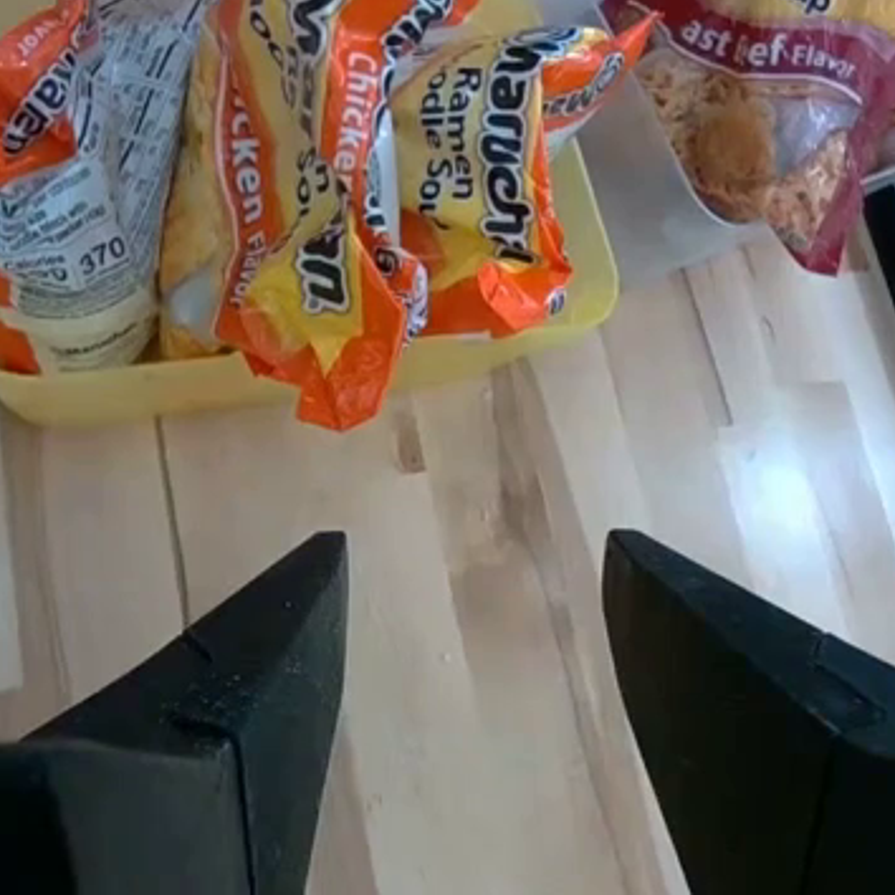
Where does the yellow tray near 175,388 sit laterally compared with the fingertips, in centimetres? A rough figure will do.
7 centimetres to the left

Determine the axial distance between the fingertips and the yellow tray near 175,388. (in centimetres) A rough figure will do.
11 centimetres

